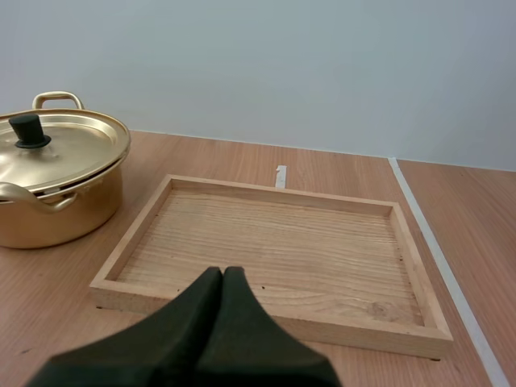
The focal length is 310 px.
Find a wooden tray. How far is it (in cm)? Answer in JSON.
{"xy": [332, 264], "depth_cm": 28.3}
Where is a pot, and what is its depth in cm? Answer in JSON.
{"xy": [63, 155], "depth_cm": 28.0}
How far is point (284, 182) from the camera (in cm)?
40.1
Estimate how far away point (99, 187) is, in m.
0.281
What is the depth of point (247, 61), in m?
0.416
